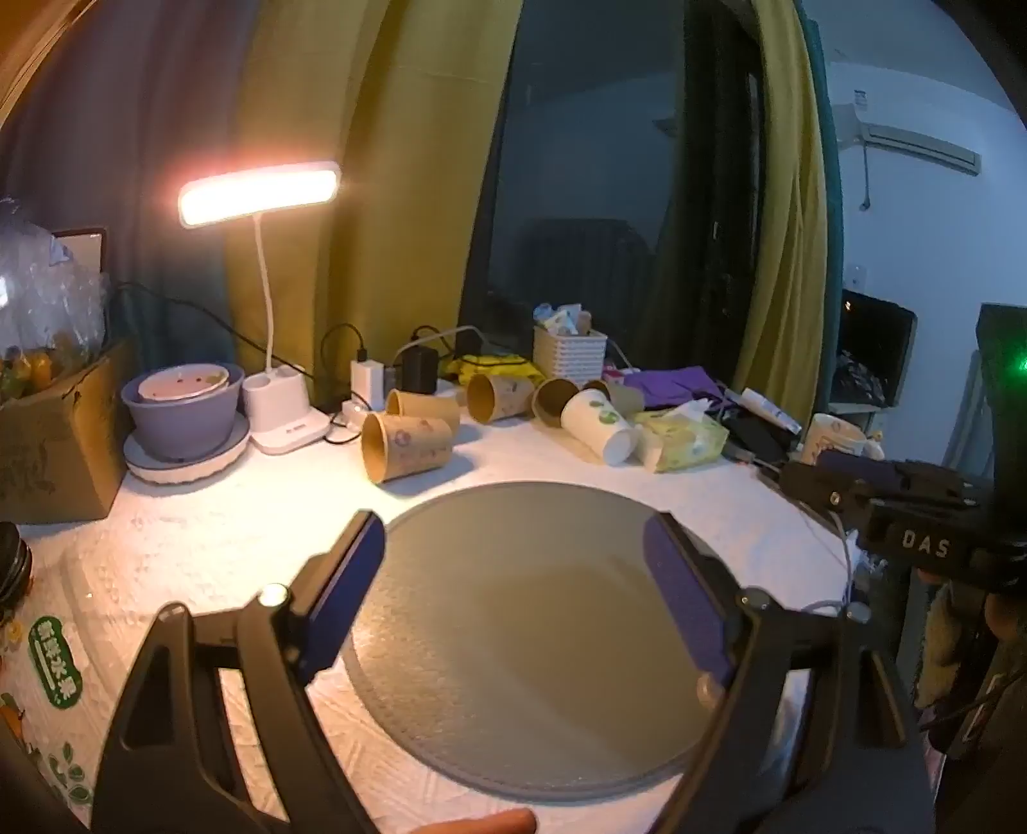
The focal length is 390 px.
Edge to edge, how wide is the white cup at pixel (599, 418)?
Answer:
0.059 metres.
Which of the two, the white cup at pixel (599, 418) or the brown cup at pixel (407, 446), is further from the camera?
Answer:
The white cup.
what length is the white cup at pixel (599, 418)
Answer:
0.104 metres.
